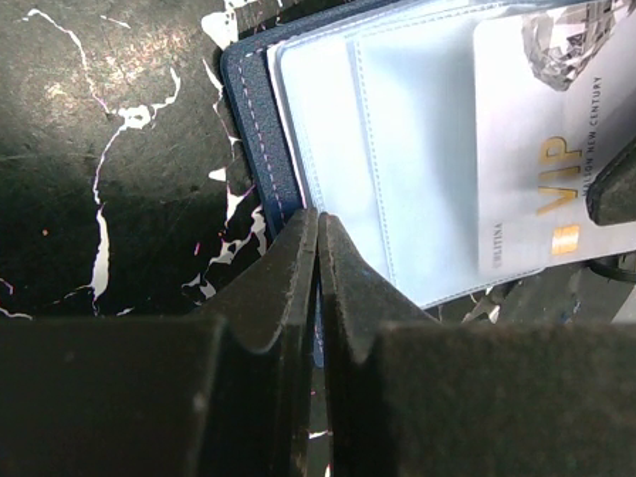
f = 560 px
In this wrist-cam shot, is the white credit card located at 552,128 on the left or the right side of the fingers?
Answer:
Right, I think.
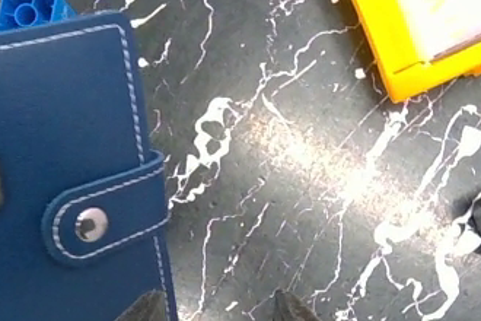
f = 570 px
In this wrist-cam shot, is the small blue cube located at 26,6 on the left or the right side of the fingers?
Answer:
Left, I think.
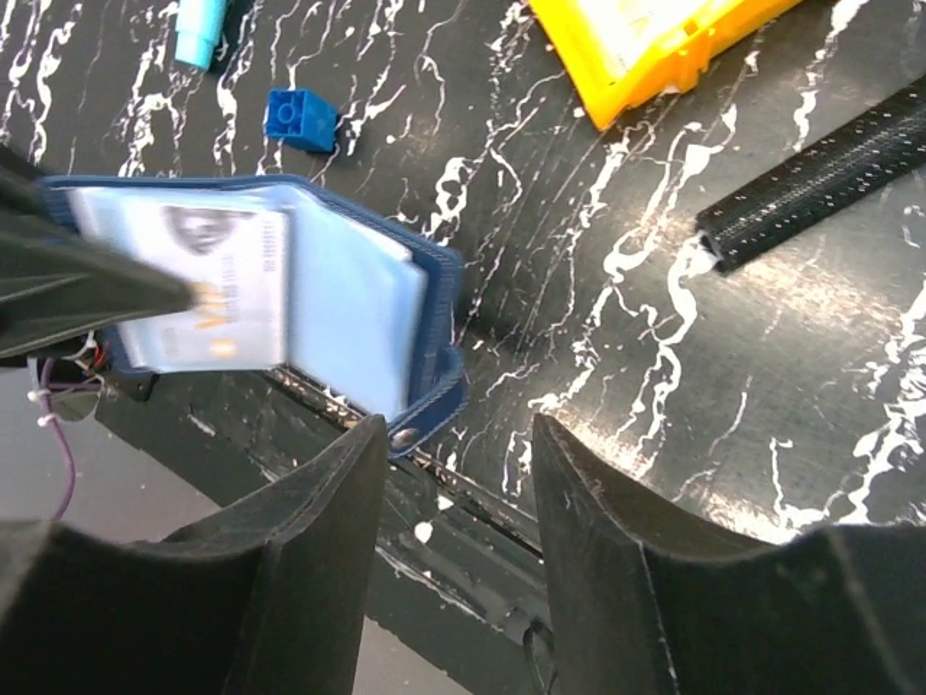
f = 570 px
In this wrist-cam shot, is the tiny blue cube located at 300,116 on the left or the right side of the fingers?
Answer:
Left, I think.
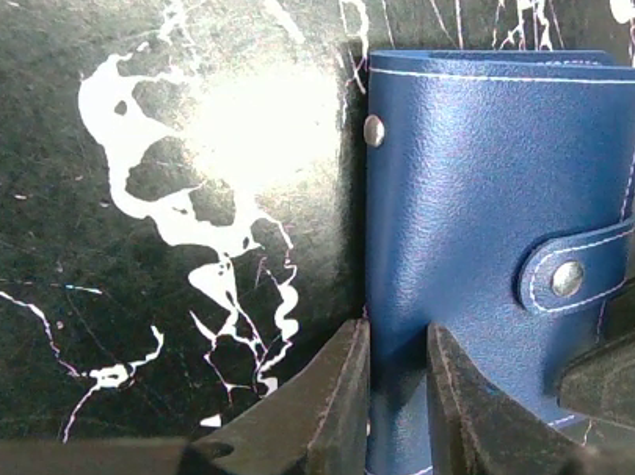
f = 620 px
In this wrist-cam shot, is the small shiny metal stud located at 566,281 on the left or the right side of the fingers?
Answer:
Right, I think.
